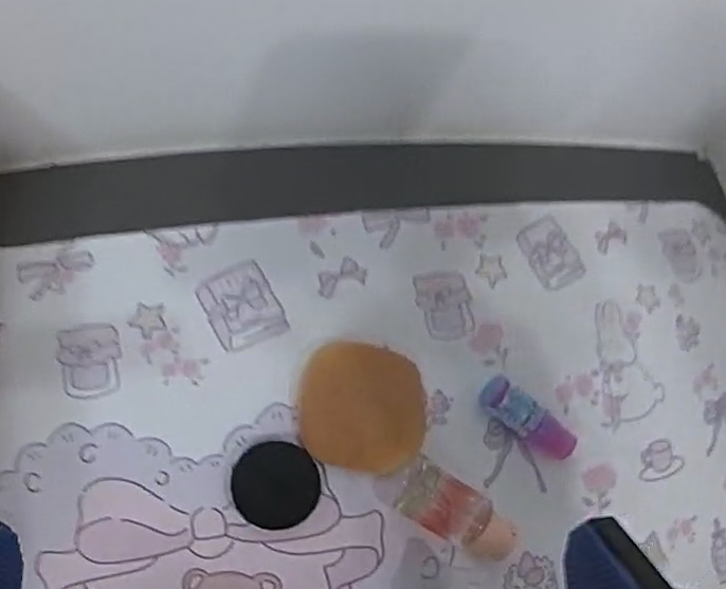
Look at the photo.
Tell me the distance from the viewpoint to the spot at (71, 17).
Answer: Roughly 234 mm
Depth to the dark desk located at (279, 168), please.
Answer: Roughly 350 mm
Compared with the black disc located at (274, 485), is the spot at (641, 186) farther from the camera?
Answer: Yes
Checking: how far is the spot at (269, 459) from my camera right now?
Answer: Roughly 279 mm
